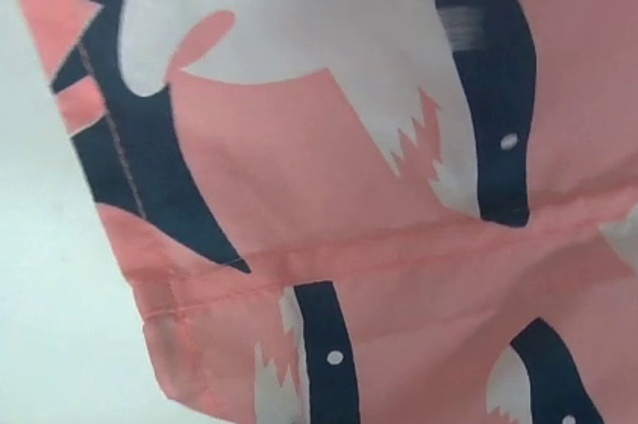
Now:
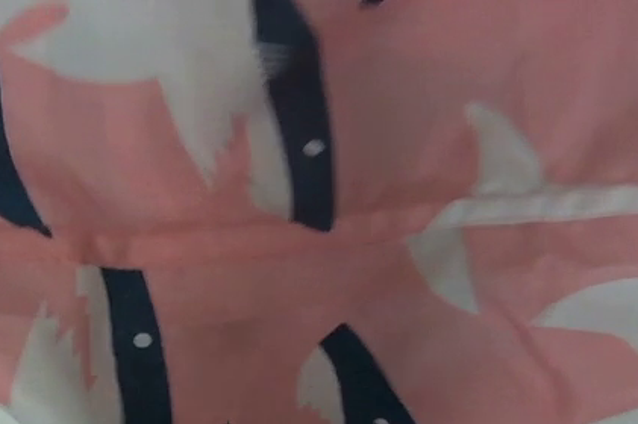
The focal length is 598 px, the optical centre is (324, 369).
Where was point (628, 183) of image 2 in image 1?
out of view
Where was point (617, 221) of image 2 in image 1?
out of view
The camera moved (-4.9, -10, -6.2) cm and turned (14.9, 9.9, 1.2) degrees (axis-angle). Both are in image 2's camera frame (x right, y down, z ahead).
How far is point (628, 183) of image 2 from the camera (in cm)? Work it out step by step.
In image 1: out of view, so can't triangulate
Depth by eye ~ 16.0 cm
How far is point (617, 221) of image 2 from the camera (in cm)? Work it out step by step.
In image 1: out of view, so can't triangulate
Depth by eye ~ 16.4 cm
